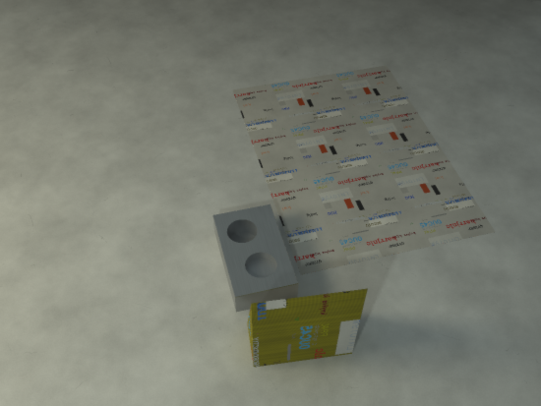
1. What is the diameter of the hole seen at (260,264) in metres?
Approx. 0.030 metres
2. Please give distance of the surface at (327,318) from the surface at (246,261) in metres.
Approx. 0.119 metres
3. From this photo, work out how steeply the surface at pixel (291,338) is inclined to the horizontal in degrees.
Approx. 90 degrees
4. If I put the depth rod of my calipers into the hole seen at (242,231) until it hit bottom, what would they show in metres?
Approx. 0.019 metres
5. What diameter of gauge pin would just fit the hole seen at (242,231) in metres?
Approx. 0.030 metres
